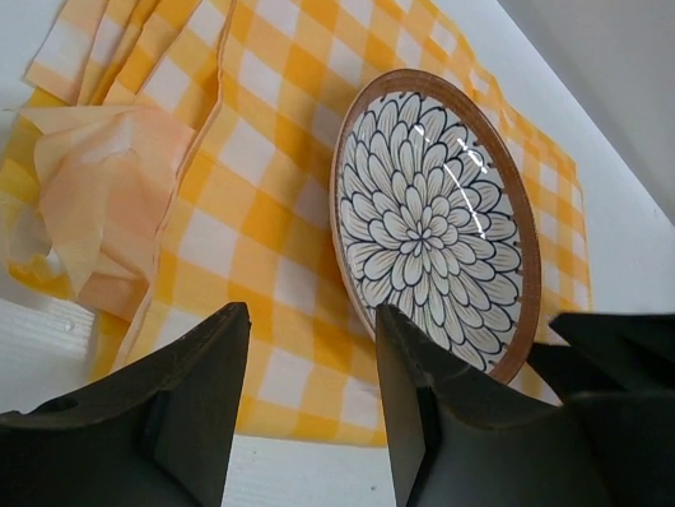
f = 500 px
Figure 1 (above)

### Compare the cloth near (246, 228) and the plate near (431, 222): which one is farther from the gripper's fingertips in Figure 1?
the plate

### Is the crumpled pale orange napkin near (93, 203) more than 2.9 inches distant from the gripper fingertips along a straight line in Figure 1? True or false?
true

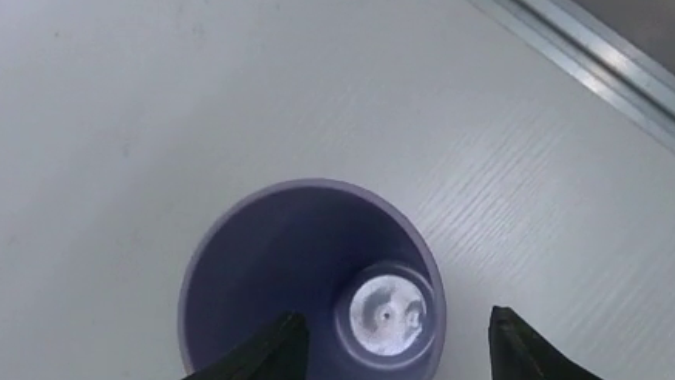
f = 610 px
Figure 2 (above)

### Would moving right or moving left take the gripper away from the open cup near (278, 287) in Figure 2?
right

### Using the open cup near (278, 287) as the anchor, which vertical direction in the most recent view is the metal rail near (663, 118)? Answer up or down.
up

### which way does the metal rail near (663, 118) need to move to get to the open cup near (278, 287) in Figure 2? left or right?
left

